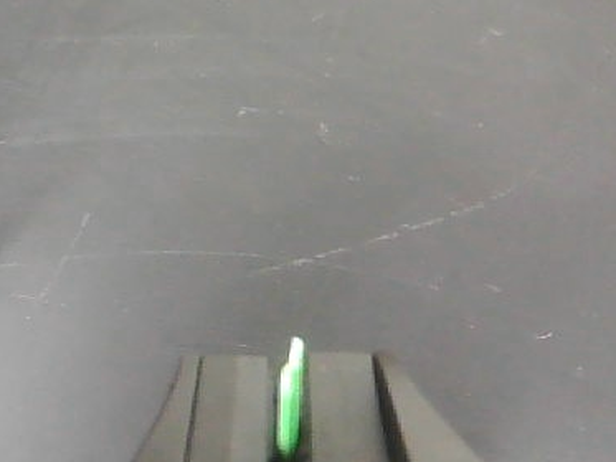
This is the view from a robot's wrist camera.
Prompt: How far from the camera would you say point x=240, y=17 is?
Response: About 16.8 inches.

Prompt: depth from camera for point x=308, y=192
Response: About 14.8 inches.

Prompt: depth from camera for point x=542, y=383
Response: About 13.1 inches.

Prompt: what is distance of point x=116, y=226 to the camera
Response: About 14.6 inches.

